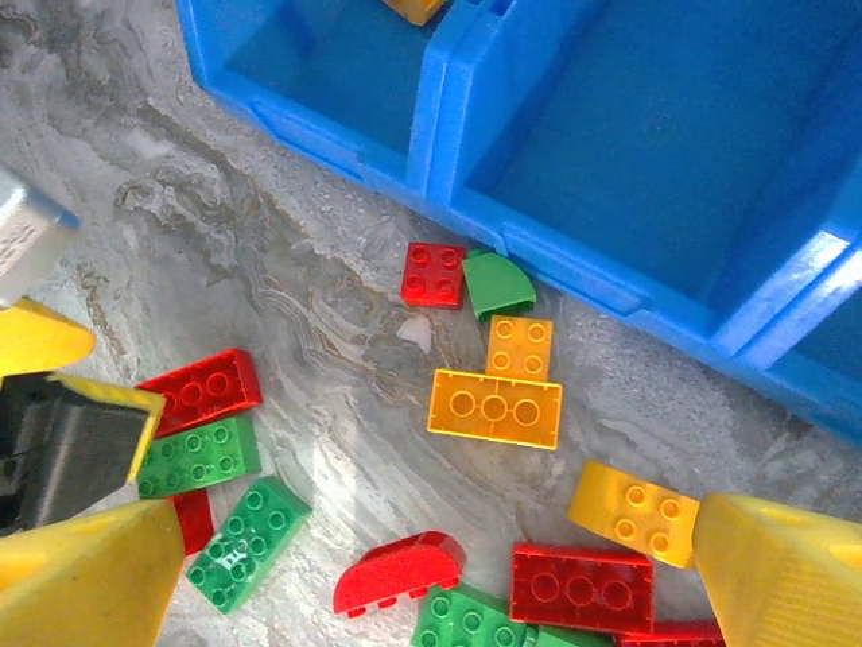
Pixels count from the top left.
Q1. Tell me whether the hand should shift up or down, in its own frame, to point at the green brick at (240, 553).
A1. Move the gripper down.

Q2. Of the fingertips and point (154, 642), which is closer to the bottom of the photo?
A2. Point (154, 642) is nearer the bottom of the photo than the fingertips.

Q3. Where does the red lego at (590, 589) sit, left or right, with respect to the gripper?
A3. Looks like right.

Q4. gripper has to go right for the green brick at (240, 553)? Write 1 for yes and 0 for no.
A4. 0

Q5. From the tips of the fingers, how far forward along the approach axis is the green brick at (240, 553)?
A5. The green brick at (240, 553) is 4.9 inches ahead.

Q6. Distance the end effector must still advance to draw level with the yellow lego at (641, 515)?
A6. Around 4.5 inches to go.

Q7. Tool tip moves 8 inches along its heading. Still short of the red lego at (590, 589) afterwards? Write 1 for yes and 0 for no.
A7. 0

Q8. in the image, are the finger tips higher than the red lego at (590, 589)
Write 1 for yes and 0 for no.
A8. 1.

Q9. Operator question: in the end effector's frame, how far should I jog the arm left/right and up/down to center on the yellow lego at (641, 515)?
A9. Move 3.8 inches right and 4.5 inches down.

